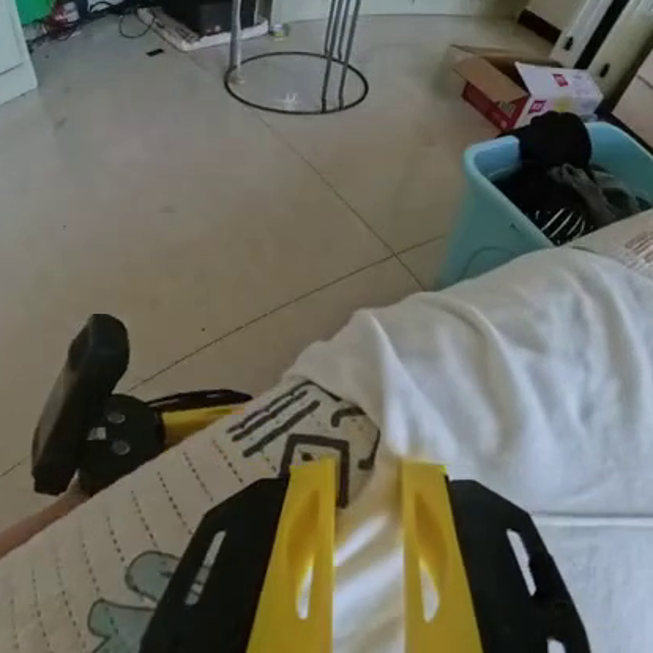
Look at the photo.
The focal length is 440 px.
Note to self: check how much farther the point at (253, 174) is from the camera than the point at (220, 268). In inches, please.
7.3
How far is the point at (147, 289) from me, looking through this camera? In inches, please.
38.2
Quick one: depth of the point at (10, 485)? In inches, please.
27.9
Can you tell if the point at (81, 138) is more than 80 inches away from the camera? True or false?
False
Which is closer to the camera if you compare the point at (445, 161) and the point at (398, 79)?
point at (445, 161)
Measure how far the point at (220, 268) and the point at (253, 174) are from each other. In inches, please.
13.3
